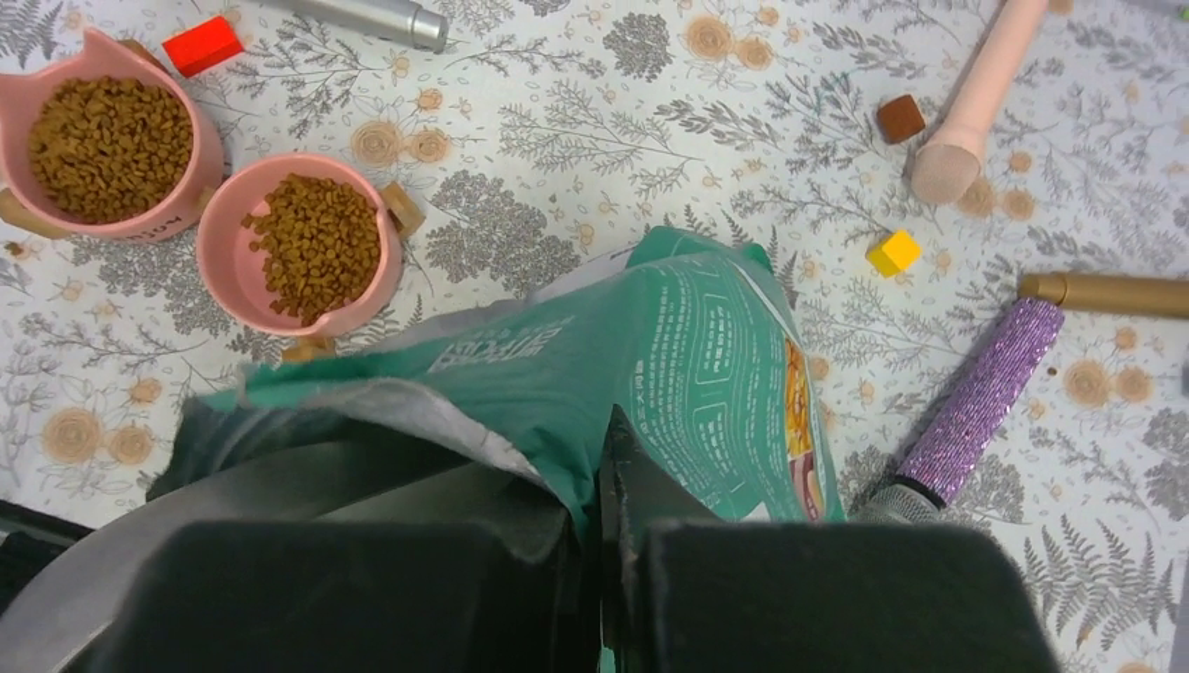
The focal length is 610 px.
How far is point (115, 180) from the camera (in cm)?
41.5
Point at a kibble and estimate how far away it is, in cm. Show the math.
Location: (112, 132)
Endpoints: (110, 77), (110, 222)
Size in pixels = 222 - 77 = 145 px
Real size ≈ 10.2 cm
Distance from the camera = focal length × real size / size in pixels = 610 × 10.2 / 145 = 42.9 cm
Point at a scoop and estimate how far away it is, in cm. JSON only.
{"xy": [951, 157], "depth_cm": 47.1}
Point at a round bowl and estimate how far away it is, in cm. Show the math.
Location: (229, 262)
Endpoints: (298, 153), (298, 335)
Size in pixels = 335 - 153 = 182 px
Real size ≈ 12.7 cm
Distance from the camera = focal length × real size / size in pixels = 610 × 12.7 / 182 = 42.6 cm
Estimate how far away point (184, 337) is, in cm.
44.4
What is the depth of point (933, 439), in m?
0.450
